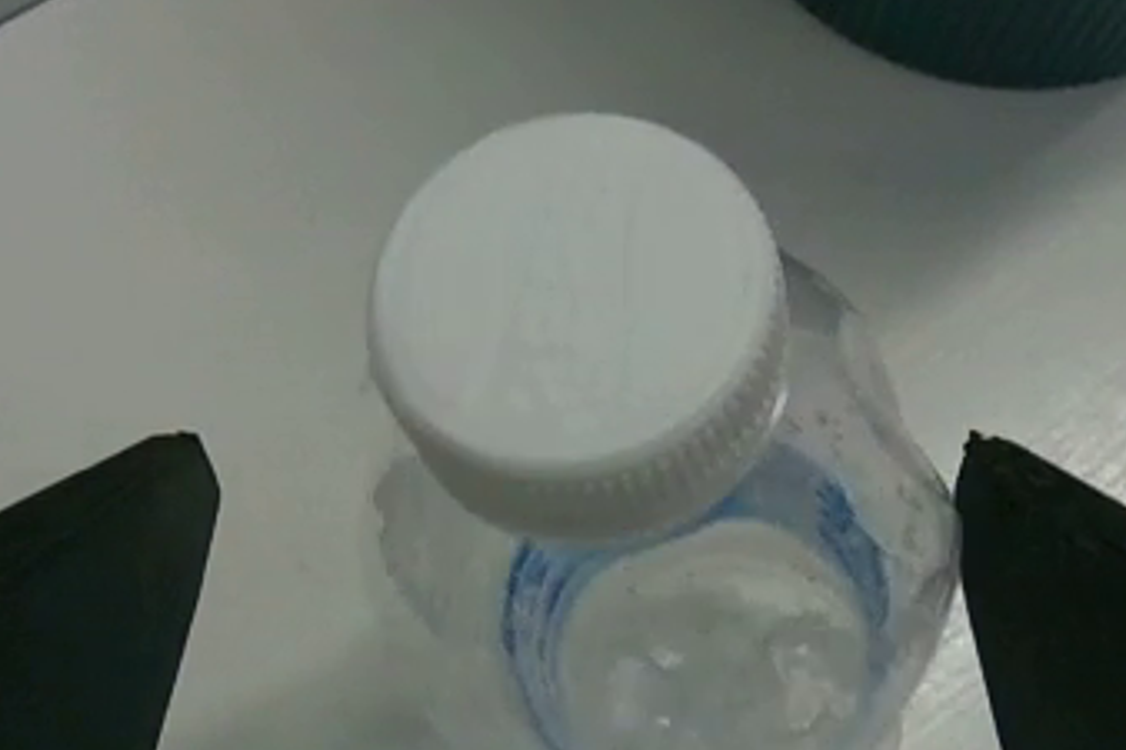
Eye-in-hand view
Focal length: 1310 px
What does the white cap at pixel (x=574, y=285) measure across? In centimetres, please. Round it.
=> 3 centimetres
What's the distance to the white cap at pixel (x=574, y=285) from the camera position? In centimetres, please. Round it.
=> 11 centimetres
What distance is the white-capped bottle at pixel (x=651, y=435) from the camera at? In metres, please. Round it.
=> 0.10 metres
